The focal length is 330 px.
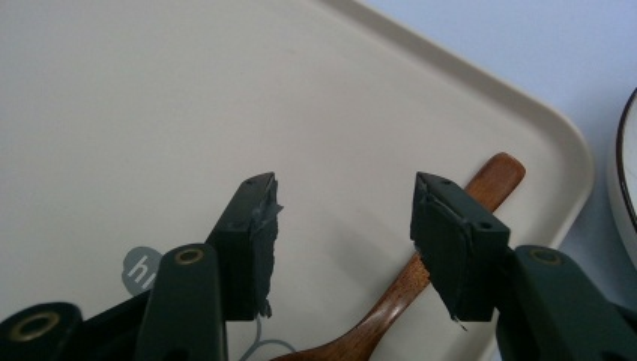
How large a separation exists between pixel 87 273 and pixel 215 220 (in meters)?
0.058

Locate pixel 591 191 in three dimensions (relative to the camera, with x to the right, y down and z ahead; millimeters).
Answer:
(127, 5, 150)

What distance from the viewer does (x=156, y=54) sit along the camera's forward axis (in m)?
0.196

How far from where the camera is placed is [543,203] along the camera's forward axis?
147 mm

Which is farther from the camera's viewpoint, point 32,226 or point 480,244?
point 32,226

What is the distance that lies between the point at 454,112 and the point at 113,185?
17.6 cm

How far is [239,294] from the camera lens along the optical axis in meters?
0.074

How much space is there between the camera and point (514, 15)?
207 mm

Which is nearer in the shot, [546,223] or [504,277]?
[504,277]

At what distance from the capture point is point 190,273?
6.3 cm

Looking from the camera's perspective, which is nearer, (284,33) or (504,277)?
(504,277)

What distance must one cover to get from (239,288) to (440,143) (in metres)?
0.127

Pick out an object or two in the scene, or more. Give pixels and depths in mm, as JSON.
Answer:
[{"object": "brown wooden spoon", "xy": [406, 288], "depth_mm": 126}]

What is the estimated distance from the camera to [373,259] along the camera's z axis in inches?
5.47

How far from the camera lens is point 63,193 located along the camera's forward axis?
0.515ft

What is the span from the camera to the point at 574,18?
205mm

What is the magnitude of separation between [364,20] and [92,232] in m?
0.185

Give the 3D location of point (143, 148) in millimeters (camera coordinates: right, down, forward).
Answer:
(-90, -16, 167)
